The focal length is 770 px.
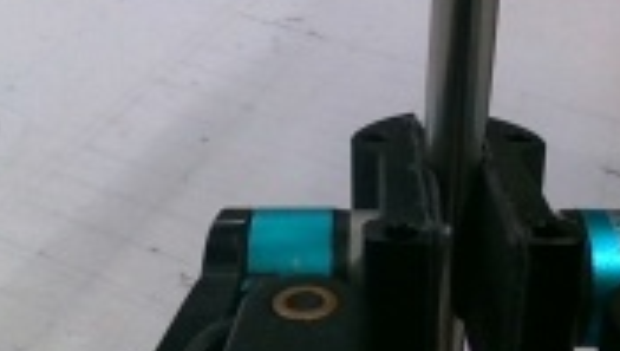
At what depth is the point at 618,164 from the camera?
0.35 m

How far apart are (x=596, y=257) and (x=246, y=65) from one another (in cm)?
33.2

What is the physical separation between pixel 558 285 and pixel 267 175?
260mm

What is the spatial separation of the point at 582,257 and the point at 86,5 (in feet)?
1.33

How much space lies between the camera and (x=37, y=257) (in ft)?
0.95

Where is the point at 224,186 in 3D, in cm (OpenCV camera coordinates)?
(-3.5, 0.4, 32.7)

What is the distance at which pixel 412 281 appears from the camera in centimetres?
7.8

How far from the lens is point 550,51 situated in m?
0.43

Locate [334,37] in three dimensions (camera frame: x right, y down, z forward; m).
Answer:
(0.015, -0.077, 0.428)

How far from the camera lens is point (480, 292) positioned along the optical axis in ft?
0.30

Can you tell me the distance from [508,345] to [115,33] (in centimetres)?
37.0

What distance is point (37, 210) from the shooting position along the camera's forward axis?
309 millimetres

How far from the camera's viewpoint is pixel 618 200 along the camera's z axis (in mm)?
334

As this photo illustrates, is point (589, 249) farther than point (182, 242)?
No

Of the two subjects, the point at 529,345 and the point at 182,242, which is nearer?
the point at 529,345

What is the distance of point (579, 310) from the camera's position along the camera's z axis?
7.9 cm

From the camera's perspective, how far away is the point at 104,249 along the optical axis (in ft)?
0.97

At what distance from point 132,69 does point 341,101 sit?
0.347 feet

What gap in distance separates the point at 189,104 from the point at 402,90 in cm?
10.7

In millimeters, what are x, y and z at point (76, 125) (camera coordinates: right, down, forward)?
(-104, -23, 352)
